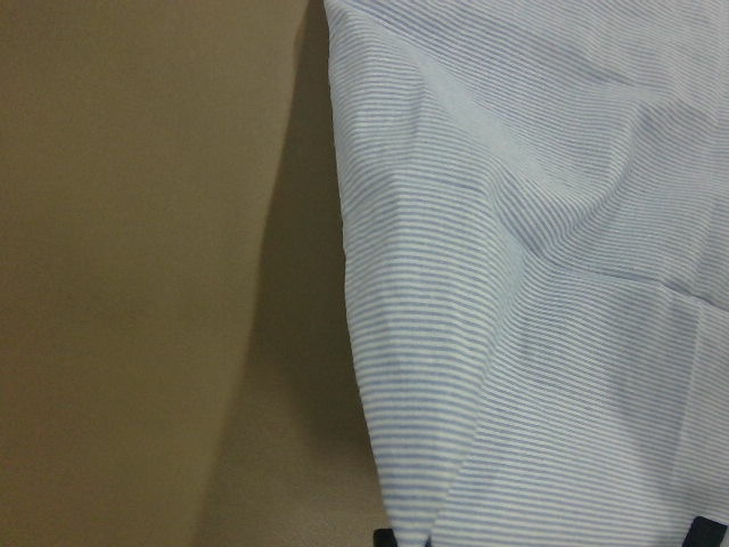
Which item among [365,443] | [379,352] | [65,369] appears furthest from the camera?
[365,443]

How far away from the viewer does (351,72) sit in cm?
22.7

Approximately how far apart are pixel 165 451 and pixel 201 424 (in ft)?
0.053

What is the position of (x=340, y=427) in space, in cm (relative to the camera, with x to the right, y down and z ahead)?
(-1.1, 6.5, 22.6)

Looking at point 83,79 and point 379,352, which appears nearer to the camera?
point 379,352

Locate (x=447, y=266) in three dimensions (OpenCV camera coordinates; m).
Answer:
(0.031, -0.004, 0.200)

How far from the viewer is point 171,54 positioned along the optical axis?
8.65 inches

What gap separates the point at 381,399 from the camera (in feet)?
0.555

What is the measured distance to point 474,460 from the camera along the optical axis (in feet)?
0.717

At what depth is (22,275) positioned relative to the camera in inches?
7.77

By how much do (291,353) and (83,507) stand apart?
95mm

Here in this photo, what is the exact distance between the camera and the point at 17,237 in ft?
0.649

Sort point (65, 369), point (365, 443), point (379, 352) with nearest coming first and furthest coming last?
point (379, 352) → point (65, 369) → point (365, 443)

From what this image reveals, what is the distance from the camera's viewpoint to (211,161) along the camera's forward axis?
0.221 metres

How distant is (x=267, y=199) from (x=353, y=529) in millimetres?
145

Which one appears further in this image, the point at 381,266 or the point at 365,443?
the point at 365,443

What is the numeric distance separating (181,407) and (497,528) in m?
0.133

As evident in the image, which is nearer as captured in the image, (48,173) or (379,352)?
(379,352)

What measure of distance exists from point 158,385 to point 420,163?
0.448 ft

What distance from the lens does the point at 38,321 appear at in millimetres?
198

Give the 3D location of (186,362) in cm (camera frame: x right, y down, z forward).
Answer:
(-7.1, 3.4, 21.2)

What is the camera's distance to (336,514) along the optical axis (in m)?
0.223

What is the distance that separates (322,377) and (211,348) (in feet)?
0.157
